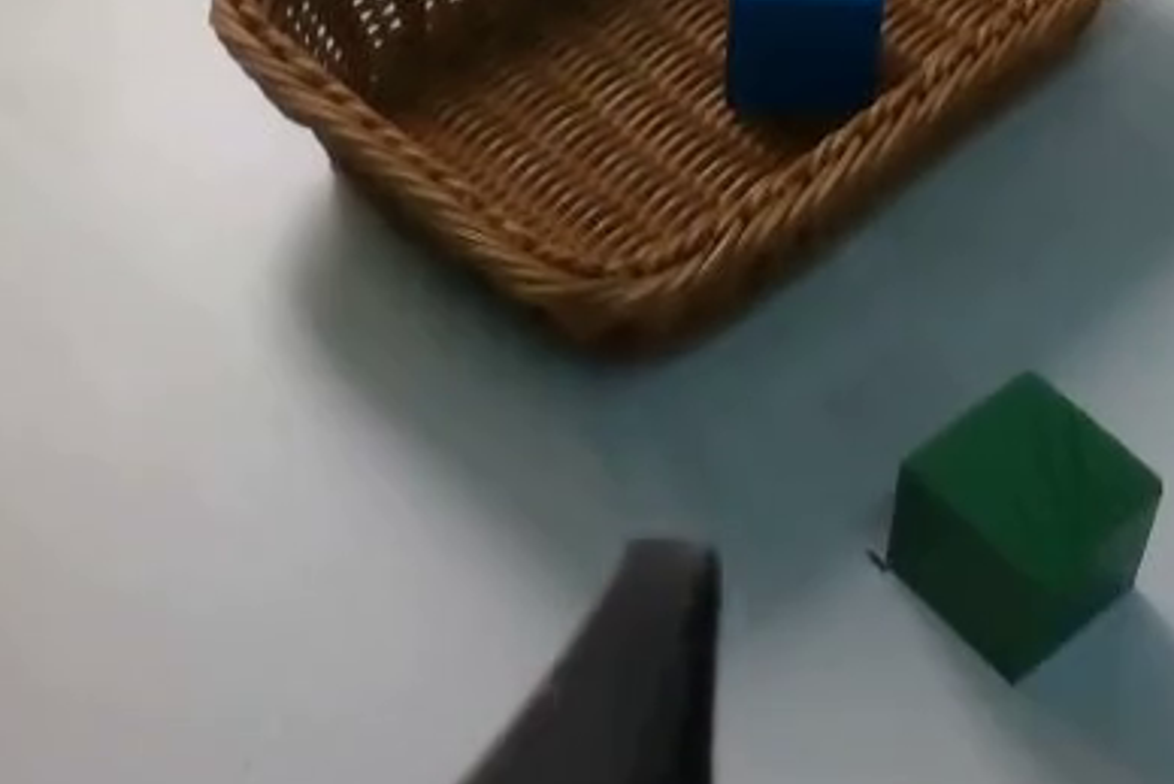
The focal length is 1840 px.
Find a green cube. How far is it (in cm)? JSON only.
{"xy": [1021, 522], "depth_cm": 46.3}
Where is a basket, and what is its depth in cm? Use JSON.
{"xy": [488, 28], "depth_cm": 64.1}
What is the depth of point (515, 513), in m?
0.515
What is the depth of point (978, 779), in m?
0.469
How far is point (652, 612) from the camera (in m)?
0.103
